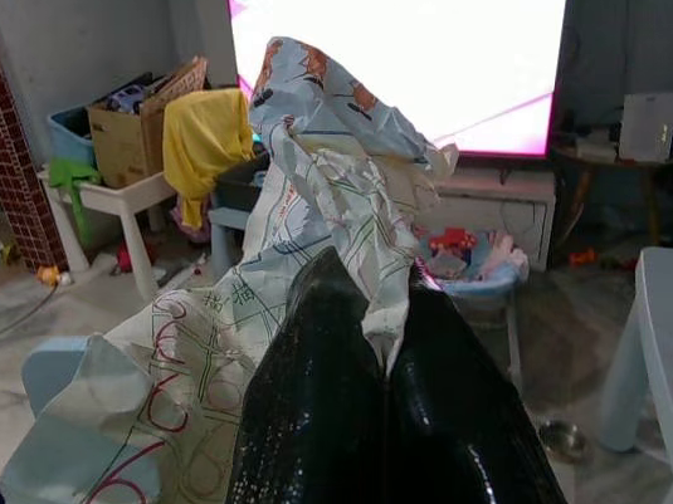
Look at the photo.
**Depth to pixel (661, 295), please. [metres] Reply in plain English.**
Somewhere near 0.843 m.

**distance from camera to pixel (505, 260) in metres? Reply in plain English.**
The depth is 1.176 m.

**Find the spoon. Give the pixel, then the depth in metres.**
I can't find the spoon in this picture.

